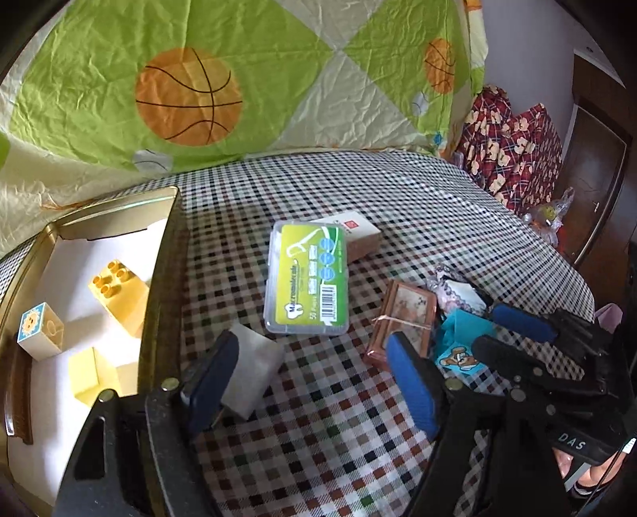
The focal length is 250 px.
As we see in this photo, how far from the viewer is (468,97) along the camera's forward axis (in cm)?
49.5

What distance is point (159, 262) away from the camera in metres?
0.133

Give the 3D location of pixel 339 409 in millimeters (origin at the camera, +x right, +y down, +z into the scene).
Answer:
(17, 82, 128)

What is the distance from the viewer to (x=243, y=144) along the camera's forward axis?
33.7 cm

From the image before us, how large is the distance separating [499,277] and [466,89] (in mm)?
663

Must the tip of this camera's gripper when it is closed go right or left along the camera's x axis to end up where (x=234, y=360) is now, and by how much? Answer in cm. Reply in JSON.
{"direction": "left", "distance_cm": 3.6}

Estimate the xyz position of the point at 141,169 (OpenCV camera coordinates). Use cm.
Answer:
(-26.3, -15.8, 28.4)

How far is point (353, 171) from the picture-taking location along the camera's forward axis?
0.377 m

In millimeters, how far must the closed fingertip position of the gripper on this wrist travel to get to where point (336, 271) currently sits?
46

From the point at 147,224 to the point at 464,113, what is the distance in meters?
0.862

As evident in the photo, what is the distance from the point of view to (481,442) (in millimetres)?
105

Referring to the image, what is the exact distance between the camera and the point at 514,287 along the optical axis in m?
0.219

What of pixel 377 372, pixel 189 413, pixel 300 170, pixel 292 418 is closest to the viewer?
pixel 189 413

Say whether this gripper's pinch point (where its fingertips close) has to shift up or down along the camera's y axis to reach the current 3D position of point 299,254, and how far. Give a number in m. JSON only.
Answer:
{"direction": "up", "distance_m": 0.046}

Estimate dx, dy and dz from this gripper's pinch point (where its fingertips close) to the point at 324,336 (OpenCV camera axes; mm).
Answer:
(9, 10, 33)

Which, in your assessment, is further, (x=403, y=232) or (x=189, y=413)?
(x=403, y=232)

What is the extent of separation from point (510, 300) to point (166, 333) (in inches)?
12.54

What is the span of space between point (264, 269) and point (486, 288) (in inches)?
9.07

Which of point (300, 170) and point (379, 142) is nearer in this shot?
point (300, 170)

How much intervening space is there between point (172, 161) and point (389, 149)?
43.9 cm

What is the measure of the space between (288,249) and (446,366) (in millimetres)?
139

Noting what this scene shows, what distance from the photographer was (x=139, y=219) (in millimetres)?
207

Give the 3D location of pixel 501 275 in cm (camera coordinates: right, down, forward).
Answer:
(23.4, 0.5, 23.2)

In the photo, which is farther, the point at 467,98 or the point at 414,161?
the point at 467,98

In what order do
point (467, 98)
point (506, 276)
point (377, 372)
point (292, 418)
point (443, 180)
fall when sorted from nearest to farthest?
1. point (292, 418)
2. point (377, 372)
3. point (506, 276)
4. point (443, 180)
5. point (467, 98)

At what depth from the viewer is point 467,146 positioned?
0.582 m

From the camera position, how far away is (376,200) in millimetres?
314
